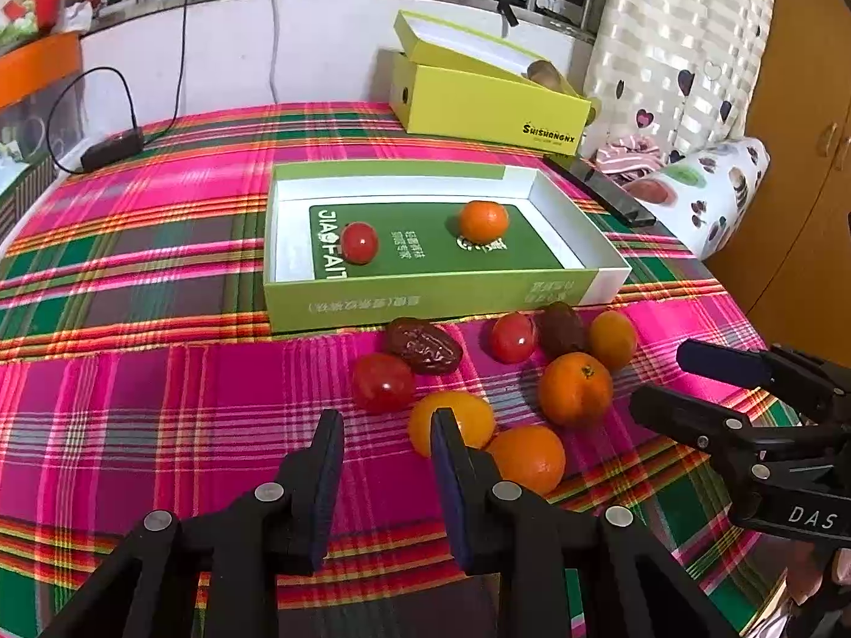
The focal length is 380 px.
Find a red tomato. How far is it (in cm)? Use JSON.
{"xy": [360, 241], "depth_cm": 23.3}
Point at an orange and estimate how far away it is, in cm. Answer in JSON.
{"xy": [484, 221], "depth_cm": 25.7}
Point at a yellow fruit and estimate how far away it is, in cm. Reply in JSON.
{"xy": [475, 417], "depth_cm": 15.1}
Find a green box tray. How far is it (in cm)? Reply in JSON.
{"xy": [435, 299], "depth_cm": 20.8}
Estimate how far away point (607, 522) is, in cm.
6.2
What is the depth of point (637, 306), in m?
0.254
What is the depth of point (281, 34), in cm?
46.8
